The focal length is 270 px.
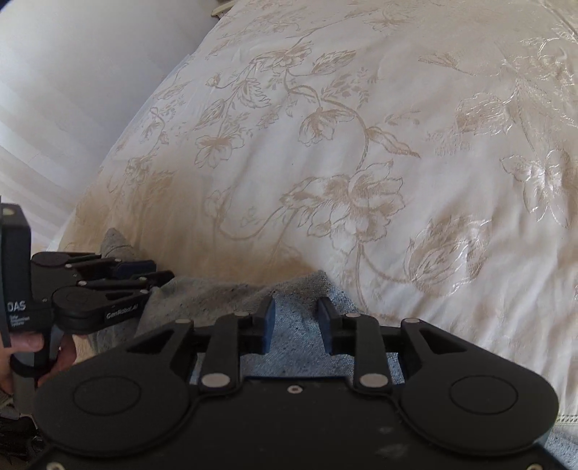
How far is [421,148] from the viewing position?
0.168 meters

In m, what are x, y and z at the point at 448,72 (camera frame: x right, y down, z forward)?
(0.138, -0.154, 0.178)

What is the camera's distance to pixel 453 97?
0.168 m

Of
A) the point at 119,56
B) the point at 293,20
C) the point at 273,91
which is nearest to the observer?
the point at 273,91

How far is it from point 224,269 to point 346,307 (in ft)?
0.342

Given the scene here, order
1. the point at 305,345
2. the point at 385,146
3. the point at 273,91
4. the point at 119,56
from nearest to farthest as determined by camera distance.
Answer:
the point at 305,345, the point at 385,146, the point at 273,91, the point at 119,56

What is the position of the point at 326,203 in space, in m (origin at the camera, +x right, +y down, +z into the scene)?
(0.021, -0.029, 0.187)

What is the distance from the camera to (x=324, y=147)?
20.5cm

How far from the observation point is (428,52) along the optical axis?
0.642 ft

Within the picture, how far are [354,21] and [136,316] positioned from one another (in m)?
0.428

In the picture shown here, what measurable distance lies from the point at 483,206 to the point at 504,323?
7.2cm

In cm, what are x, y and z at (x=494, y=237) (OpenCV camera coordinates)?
(11.8, -0.4, 12.9)

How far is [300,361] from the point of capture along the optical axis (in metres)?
0.140

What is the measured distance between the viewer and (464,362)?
0.188 ft

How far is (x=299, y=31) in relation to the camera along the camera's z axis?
30.9 centimetres

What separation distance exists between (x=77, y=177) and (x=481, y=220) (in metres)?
1.387

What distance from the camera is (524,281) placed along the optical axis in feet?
0.369

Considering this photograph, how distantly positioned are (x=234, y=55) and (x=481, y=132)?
0.387 m

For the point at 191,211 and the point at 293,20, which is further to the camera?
the point at 293,20

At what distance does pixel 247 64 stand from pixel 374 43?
0.185 m

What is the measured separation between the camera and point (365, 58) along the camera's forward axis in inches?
8.90

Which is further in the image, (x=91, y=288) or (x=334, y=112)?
(x=334, y=112)

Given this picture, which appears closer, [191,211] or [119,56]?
[191,211]
